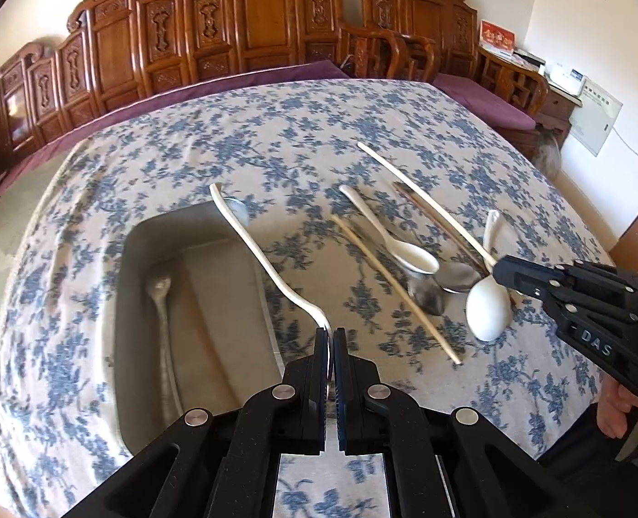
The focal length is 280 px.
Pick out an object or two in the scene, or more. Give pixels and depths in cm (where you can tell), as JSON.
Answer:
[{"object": "grey tray", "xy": [123, 285], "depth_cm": 19.2}, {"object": "cream fork", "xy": [263, 257]}]

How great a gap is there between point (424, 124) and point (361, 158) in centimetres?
19.8

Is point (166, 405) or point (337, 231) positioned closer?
point (166, 405)

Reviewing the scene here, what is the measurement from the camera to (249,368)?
204 millimetres

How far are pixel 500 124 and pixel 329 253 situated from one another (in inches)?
40.50

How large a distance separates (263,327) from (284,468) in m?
0.116

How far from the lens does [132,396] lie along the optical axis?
0.151 metres

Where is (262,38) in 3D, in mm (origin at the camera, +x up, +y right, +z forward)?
(959, -255, 926)

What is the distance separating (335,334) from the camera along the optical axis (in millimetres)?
114

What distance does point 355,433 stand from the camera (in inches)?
2.53

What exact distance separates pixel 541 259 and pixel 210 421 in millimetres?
383

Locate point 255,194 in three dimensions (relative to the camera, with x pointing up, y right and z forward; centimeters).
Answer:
(7.8, -7.7, 32.5)

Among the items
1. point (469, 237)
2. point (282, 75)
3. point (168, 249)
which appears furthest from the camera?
point (282, 75)

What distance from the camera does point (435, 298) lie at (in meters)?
0.243

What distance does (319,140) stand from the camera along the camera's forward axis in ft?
1.322

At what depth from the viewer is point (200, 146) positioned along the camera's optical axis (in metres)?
0.398

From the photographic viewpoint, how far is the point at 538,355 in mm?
203
